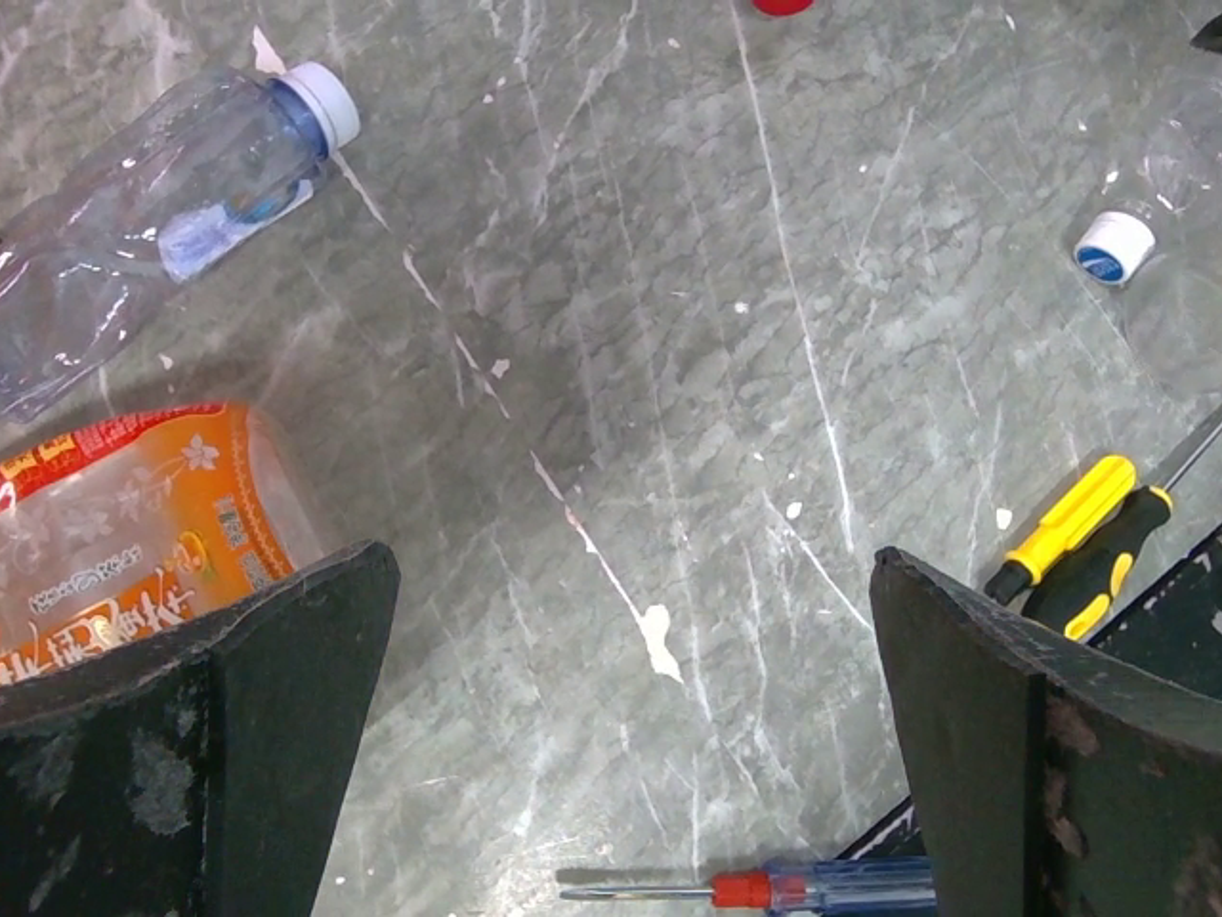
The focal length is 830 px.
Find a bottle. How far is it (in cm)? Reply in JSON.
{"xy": [209, 167], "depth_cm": 29.1}
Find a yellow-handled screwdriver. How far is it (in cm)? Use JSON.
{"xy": [1068, 606], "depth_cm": 36.3}
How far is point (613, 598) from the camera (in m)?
0.35
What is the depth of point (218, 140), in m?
0.29
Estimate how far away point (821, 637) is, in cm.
36.4
